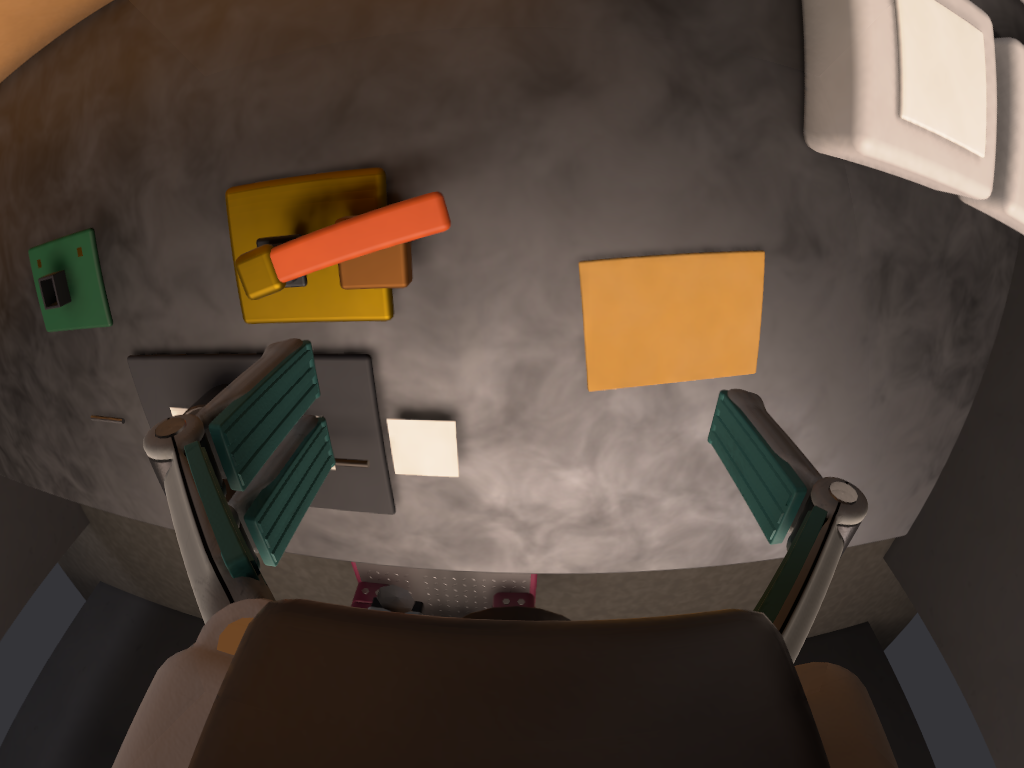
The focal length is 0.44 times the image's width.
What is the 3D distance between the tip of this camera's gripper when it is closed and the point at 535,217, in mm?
194

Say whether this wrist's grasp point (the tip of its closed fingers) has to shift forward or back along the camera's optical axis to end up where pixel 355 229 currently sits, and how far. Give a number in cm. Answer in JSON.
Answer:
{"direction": "forward", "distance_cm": 9.1}

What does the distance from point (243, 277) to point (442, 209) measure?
12.7 centimetres

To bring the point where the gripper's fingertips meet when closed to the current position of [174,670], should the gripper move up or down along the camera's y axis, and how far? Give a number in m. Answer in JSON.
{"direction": "down", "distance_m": 0.022}

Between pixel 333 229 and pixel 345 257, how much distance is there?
0.67 inches

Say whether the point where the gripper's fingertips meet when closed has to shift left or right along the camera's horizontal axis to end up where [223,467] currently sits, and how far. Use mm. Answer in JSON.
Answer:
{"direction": "left", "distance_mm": 66}

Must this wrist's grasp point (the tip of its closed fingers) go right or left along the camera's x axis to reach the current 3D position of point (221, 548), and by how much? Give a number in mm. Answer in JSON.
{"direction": "left", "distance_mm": 43}

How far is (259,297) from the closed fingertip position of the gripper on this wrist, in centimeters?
19.8

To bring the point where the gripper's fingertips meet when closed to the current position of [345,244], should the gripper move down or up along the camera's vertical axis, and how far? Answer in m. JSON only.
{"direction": "up", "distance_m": 0.083}

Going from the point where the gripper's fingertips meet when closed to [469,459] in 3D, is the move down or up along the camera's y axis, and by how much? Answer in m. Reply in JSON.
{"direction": "down", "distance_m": 0.055}

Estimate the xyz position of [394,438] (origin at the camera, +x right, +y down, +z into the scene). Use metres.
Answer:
(-0.094, 0.044, 0.355)

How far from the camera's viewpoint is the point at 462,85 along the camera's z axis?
0.806 feet

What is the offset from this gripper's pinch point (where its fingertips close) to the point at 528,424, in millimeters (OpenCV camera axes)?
(11, 24, 226)

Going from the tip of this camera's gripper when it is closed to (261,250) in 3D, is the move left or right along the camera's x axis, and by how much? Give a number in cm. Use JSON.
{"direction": "left", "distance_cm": 14.6}

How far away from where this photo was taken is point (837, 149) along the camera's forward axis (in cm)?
21.1

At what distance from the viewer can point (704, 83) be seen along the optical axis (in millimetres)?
237

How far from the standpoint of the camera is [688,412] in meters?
0.351

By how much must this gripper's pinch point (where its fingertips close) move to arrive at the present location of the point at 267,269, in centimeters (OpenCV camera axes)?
(-14.3, -7.4, 9.9)

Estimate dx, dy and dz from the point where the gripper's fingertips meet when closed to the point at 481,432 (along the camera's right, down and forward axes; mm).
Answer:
(-26, 31, 231)
